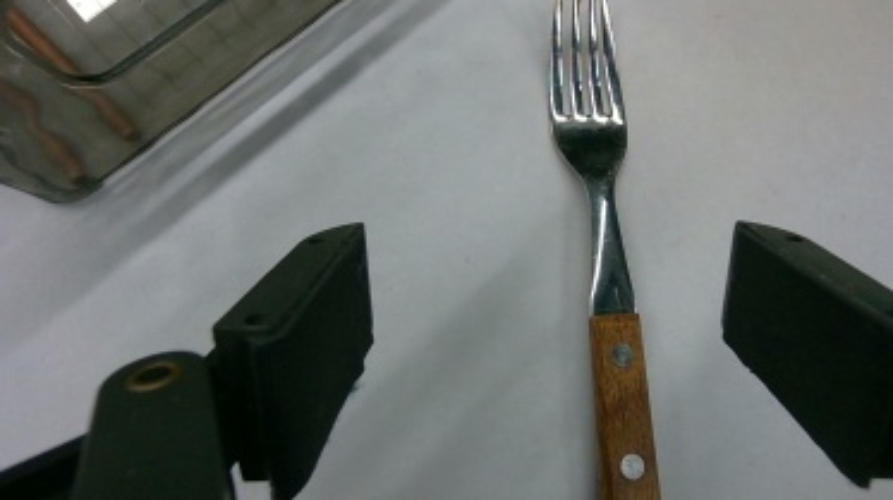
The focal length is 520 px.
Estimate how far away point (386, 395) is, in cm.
14.1
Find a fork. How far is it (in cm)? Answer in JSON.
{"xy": [587, 116], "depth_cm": 16.8}
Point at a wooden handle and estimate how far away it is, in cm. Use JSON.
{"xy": [628, 474], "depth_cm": 12.9}
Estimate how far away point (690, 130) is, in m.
0.169
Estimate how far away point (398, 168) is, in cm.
16.2
